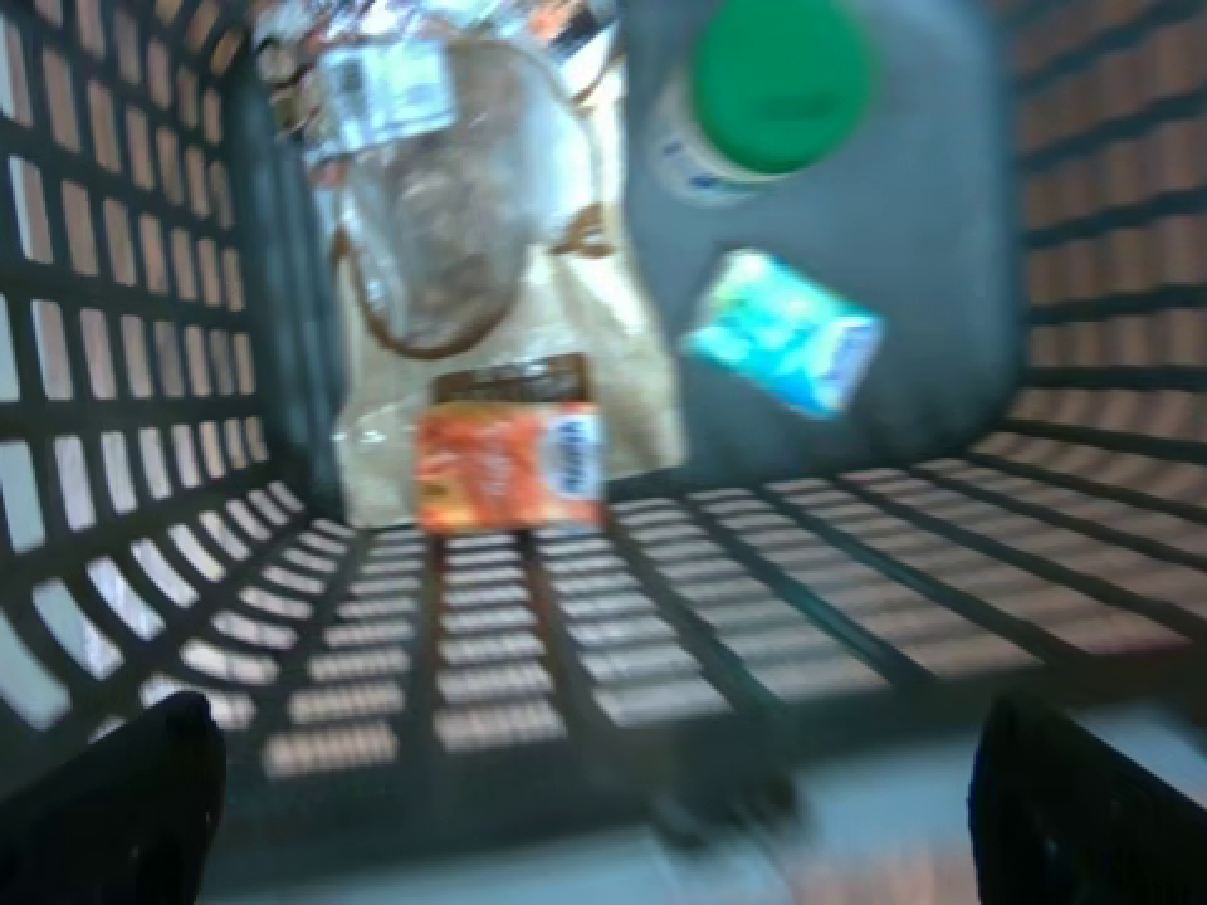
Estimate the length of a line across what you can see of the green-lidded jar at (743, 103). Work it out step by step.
Physical size ≈ 7.7 cm
Edge pixels: (662, 103), (868, 103)
Apparent size = 868 - 662 = 206 px
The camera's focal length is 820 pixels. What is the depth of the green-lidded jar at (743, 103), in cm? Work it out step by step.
Distance from the camera = focal length × physical size / apparent size = 820 × 7.7 / 206 = 30.7 cm
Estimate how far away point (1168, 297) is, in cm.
31.2
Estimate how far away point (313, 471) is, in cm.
37.1
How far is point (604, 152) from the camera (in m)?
0.360
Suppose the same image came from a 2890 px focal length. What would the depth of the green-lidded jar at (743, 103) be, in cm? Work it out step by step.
Distance from the camera = focal length × physical size / apparent size = 2890 × 7.7 / 206 = 108.0 cm
